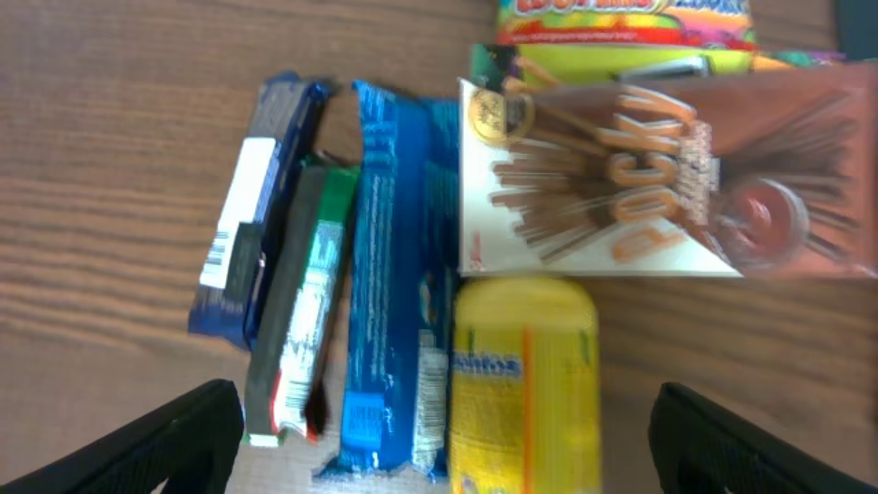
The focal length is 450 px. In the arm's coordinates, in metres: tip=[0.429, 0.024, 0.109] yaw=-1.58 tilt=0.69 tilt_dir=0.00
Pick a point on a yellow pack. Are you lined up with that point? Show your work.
Yellow pack: pixel (528, 384)
Where the gripper would land if lowered vertically: (440, 383)
Offset right in the picture ~ 0.031 m
Offset up in the picture ~ 0.000 m
Picture right, in the arm's axes = (cos(yaw), sin(yaw)) = (cos(-1.58), sin(-1.58)) = (-0.009, -1.000)
Picture up, in the arm's axes = (-sin(yaw), cos(yaw)) = (1.000, -0.009)
Move = offset right * picture right + offset up * picture up = 0.031 * (-0.009, -1.000) + 0.000 * (1.000, -0.009) = (0.000, -0.031) m
Target = tip + move = (0.429, 0.024) + (0.000, -0.031) = (0.429, -0.007) m
Distance to move = sqrt(0.000**2 + (-0.031)**2) = 0.031 m
Lined up (within 0.02 m)? 0.031 >= 0.02, so no
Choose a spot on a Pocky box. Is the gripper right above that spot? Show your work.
Pocky box: pixel (645, 179)
Where the gripper would land if lowered vertically: (440, 383)
Offset right in the picture ~ 0.072 m
Offset up in the picture ~ 0.072 m
Picture right, in the arm's axes = (cos(yaw), sin(yaw)) = (cos(-1.58), sin(-1.58)) = (-0.009, -1.000)
Picture up, in the arm's axes = (-sin(yaw), cos(yaw)) = (1.000, -0.009)
Move = offset right * picture right + offset up * picture up = 0.072 * (-0.009, -1.000) + 0.072 * (1.000, -0.009) = (0.071, -0.073) m
Target = tip + move = (0.429, 0.024) + (0.071, -0.073) = (0.500, -0.049) m
Distance to move = sqrt(0.071**2 + (-0.073)**2) = 0.102 m
Lined up (within 0.02 m)? 0.102 >= 0.02, so no
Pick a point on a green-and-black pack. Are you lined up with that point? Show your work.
Green-and-black pack: pixel (303, 302)
Where the gripper would land if lowered vertically: (440, 383)
Offset right in the picture ~ -0.060 m
Offset up in the picture ~ 0.032 m
Picture right, in the arm's axes = (cos(yaw), sin(yaw)) = (cos(-1.58), sin(-1.58)) = (-0.009, -1.000)
Picture up, in the arm's axes = (-sin(yaw), cos(yaw)) = (1.000, -0.009)
Move = offset right * picture right + offset up * picture up = -0.060 * (-0.009, -1.000) + 0.032 * (1.000, -0.009) = (0.033, 0.060) m
Target = tip + move = (0.429, 0.024) + (0.033, 0.060) = (0.462, 0.084) m
Distance to move = sqrt(0.033**2 + 0.060**2) = 0.068 m
Lined up (within 0.02 m)? 0.068 >= 0.02, so no
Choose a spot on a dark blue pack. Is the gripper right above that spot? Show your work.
Dark blue pack: pixel (261, 206)
Where the gripper would land if lowered vertically: (440, 383)
Offset right in the picture ~ -0.083 m
Offset up in the picture ~ 0.075 m
Picture right, in the arm's axes = (cos(yaw), sin(yaw)) = (cos(-1.58), sin(-1.58)) = (-0.009, -1.000)
Picture up, in the arm's axes = (-sin(yaw), cos(yaw)) = (1.000, -0.009)
Move = offset right * picture right + offset up * picture up = -0.083 * (-0.009, -1.000) + 0.075 * (1.000, -0.009) = (0.076, 0.082) m
Target = tip + move = (0.429, 0.024) + (0.076, 0.082) = (0.505, 0.106) m
Distance to move = sqrt(0.076**2 + 0.082**2) = 0.112 m
Lined up (within 0.02 m)? 0.112 >= 0.02, so no
